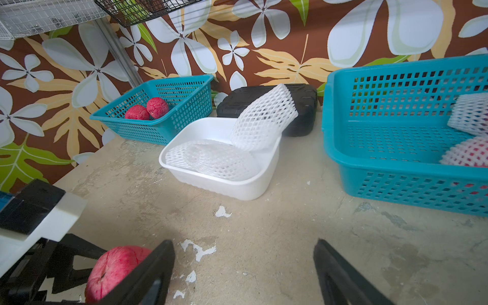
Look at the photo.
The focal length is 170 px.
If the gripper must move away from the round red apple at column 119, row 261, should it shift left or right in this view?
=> Right.
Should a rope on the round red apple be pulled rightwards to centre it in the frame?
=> Yes.
